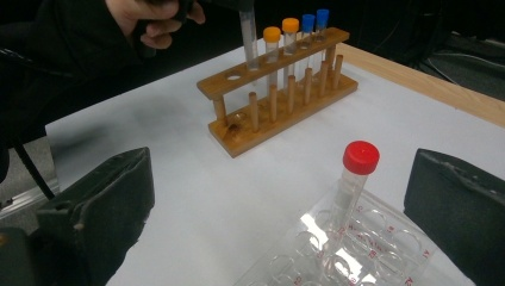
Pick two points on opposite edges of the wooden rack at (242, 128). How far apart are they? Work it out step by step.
Physical size ≈ 19.5 cm
Edge pixels: (215, 119), (340, 64)
Size in the image = √((340 - 215)² + (119 - 64)²) = 137 px
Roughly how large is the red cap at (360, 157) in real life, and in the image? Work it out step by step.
Physical size ≈ 2.2 cm
Edge pixels: (355, 173), (366, 142)
Size in the image = √((366 - 355)² + (173 - 142)²) = 33 px
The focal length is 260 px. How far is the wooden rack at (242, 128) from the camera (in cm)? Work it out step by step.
Depth = focal length · physical size / size in the image = 260 · 19.5 / 137 = 37.0 cm
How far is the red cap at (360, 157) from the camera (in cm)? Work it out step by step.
Depth = focal length · physical size / size in the image = 260 · 2.2 / 33 = 17.3 cm
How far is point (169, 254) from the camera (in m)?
0.254
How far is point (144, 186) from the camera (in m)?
0.080
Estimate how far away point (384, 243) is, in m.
0.177
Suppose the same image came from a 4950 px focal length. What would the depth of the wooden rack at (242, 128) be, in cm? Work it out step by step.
Depth = focal length · physical size / size in the image = 4950 · 19.5 / 137 = 704.6 cm
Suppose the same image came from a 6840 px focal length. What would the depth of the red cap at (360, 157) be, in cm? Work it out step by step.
Depth = focal length · physical size / size in the image = 6840 · 2.2 / 33 = 456.0 cm
